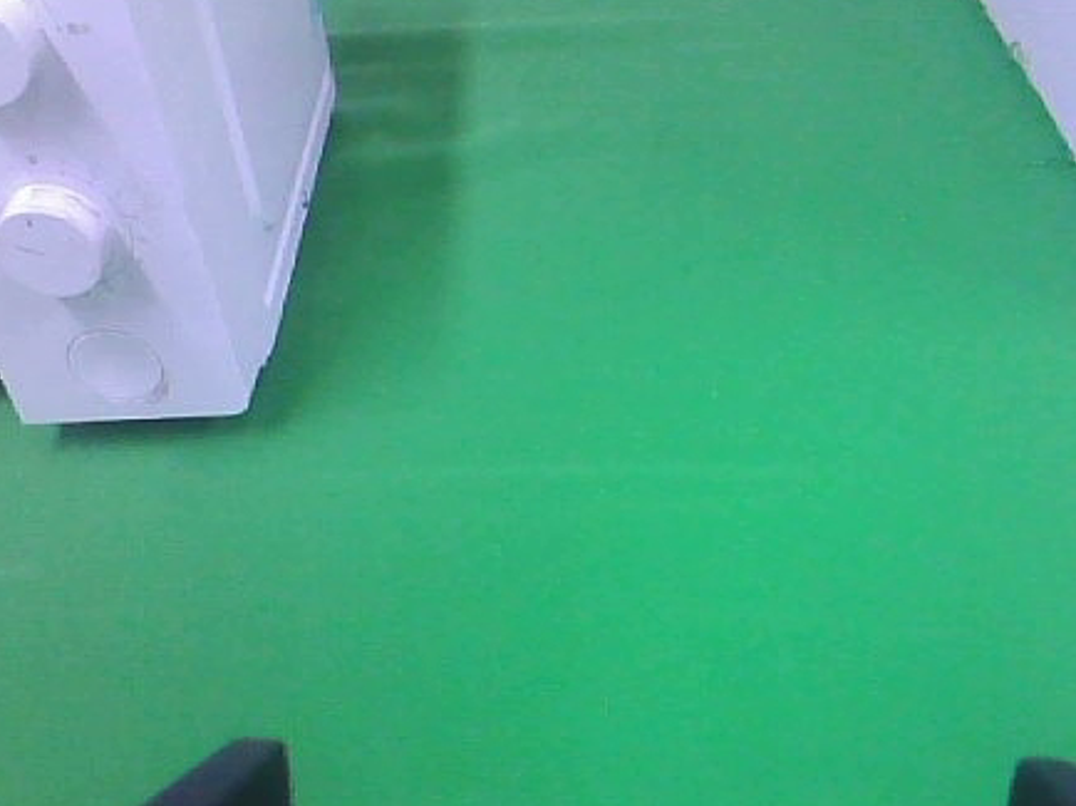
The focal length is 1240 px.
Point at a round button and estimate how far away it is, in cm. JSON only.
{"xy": [117, 365], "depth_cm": 49.8}
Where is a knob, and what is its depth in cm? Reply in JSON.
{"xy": [50, 234], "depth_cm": 43.8}
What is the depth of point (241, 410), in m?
0.522
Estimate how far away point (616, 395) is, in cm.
54.8
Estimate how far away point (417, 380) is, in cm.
55.5
